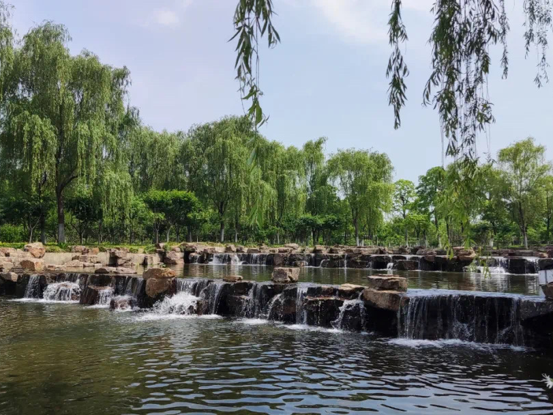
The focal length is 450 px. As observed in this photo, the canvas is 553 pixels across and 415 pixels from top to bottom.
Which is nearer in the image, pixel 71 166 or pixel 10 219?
pixel 71 166

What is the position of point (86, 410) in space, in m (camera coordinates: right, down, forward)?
(-2.37, 2.53, 5.58)

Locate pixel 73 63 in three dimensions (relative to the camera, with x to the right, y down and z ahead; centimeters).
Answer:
(-1212, -858, 2672)

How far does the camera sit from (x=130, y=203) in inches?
1129

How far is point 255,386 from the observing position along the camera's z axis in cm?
669

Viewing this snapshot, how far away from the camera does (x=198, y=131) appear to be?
149 feet

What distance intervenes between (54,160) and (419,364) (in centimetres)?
2332

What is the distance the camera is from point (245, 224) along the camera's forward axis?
40737 mm

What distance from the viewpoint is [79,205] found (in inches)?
1203

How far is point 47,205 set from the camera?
1106 inches

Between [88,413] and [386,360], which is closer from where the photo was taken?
[88,413]

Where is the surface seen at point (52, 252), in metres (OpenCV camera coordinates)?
(-11.96, 2.39, 23.84)

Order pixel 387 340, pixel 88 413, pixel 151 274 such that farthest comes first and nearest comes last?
pixel 151 274
pixel 387 340
pixel 88 413

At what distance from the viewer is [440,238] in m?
4.29

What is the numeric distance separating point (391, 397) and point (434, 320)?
5.11 m

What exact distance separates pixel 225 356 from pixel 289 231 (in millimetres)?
40400

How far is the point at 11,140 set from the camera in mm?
24747

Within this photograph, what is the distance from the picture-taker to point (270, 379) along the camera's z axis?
7079 mm

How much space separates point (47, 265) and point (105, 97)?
35.7 ft

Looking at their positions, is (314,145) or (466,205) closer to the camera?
(466,205)

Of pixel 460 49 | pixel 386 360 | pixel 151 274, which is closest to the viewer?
pixel 460 49

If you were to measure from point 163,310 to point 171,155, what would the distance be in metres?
32.1

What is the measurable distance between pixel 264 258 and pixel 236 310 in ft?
59.5
